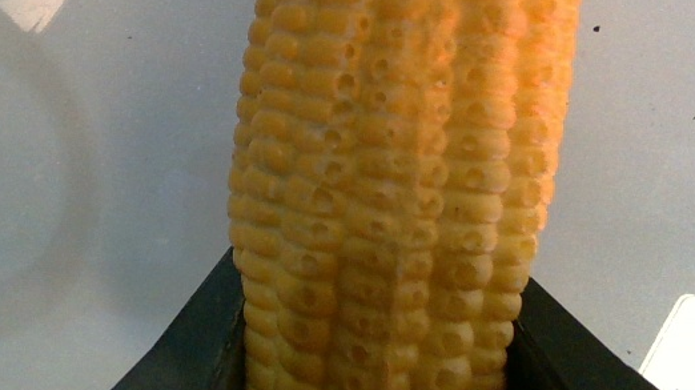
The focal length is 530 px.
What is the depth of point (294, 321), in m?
0.065
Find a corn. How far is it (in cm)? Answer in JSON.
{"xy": [406, 59], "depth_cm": 6.0}
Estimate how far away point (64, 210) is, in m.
0.121
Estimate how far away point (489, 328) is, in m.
0.065
